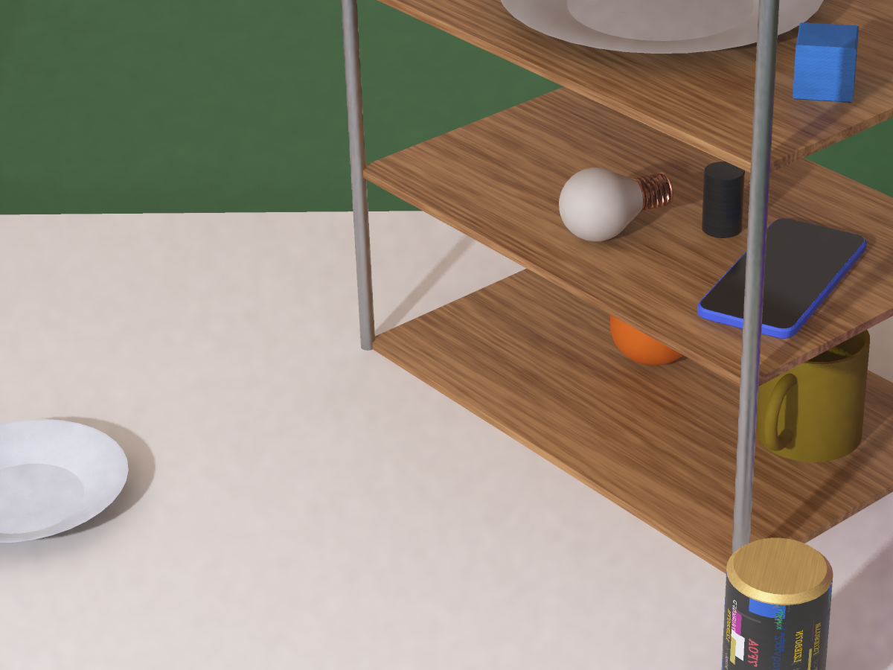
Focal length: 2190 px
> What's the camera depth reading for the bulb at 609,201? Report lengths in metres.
roughly 1.60 metres
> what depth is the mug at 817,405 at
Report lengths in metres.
roughly 1.64 metres
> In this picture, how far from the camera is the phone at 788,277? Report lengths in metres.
roughly 1.57 metres
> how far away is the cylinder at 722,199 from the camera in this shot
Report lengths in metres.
roughly 1.62 metres
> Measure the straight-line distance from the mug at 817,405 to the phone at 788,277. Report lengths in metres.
roughly 0.12 metres
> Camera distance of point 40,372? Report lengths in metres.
roughly 1.82 metres
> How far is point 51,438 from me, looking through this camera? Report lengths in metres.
roughly 1.71 metres
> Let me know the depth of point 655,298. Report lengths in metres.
roughly 1.56 metres
